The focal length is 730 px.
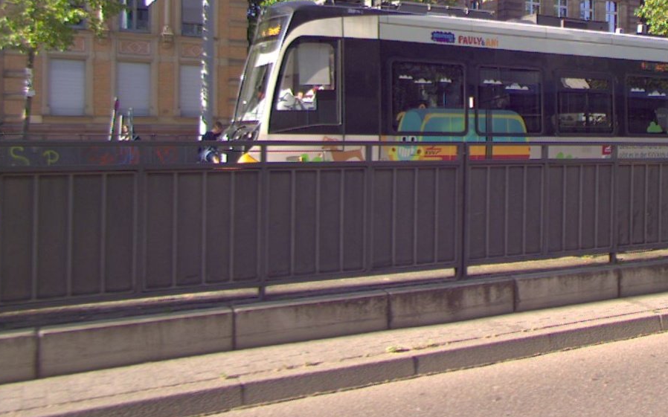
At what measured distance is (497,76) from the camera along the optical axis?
13.0 m

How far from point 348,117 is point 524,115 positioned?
3504 millimetres

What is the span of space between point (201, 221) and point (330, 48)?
8054 mm

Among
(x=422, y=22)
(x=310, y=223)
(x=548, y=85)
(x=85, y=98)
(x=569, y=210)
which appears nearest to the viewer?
(x=310, y=223)

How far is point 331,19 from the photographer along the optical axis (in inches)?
472

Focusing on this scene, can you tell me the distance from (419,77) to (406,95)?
114 inches

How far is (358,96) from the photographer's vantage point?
1225 centimetres

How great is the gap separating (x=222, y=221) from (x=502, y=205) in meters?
2.02

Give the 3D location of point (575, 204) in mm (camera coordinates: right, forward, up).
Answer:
(1896, 5585, 22)

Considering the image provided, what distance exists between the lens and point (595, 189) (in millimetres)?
5585

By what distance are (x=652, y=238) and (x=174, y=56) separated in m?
33.8

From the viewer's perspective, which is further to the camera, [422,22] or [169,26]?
[169,26]

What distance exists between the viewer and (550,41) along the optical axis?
13409mm

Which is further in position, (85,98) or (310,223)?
(85,98)

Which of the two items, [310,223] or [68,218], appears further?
[310,223]

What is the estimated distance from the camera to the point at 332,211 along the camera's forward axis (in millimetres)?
4845

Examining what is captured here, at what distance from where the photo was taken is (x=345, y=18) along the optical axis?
12046 millimetres

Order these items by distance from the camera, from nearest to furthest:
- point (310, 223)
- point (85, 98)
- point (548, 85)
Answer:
point (310, 223) → point (548, 85) → point (85, 98)

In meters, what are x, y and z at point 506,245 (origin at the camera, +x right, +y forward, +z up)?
(1.28, 5.36, -0.27)

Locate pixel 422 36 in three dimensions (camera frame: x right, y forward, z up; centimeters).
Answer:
(153, 1246, 286)

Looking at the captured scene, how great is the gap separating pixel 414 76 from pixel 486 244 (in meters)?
10.2

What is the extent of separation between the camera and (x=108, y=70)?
3622 cm

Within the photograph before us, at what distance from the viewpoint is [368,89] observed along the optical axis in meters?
12.2
